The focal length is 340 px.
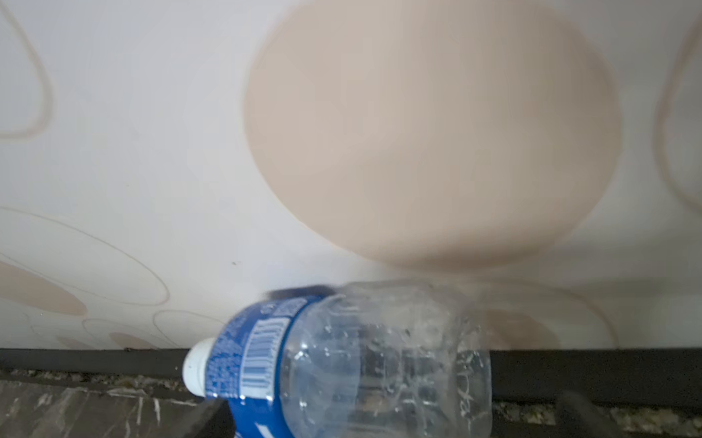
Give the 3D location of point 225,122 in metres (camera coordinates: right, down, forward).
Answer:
(-0.034, -0.025, 0.100)

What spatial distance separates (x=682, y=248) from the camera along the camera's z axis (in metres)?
0.09

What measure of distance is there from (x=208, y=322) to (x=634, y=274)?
257mm

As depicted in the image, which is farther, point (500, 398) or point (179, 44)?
point (500, 398)

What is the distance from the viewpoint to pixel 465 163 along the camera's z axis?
0.09 m

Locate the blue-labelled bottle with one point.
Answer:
(356, 376)

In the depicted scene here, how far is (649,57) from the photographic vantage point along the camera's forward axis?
0.185 feet

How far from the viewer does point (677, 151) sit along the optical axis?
6.9cm

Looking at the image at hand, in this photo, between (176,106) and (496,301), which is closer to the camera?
(176,106)

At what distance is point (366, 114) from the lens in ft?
0.28

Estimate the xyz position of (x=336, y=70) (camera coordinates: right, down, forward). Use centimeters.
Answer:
(-0.3, -3.1, 7.7)

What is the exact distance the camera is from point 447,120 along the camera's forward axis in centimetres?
7.9

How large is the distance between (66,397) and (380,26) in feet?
1.37

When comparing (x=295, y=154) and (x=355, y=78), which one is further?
(x=295, y=154)

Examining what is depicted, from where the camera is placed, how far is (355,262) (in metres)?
0.15

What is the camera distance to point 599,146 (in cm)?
7.3

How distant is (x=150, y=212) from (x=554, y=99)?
155 millimetres

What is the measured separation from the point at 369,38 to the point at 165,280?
0.20m
